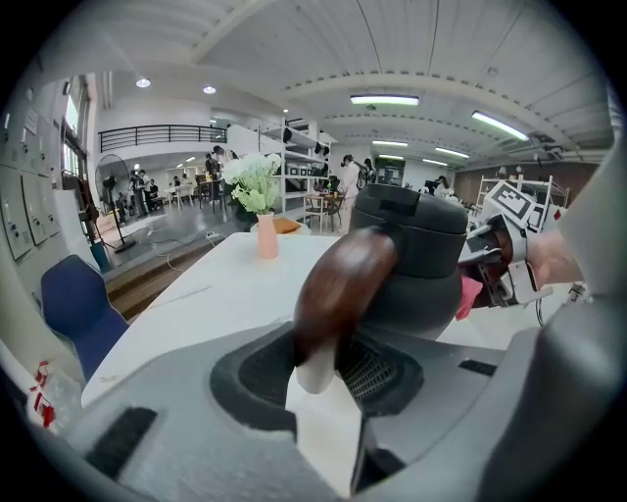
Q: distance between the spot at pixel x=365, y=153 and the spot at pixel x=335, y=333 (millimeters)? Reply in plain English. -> They're about 6010 mm apart.
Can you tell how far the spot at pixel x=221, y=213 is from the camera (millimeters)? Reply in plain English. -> The spot at pixel x=221, y=213 sits about 3132 mm away.
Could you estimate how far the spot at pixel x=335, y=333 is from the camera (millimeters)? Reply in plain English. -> 64 mm, roughly.
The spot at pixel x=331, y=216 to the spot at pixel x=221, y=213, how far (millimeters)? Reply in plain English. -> approx 2552 mm
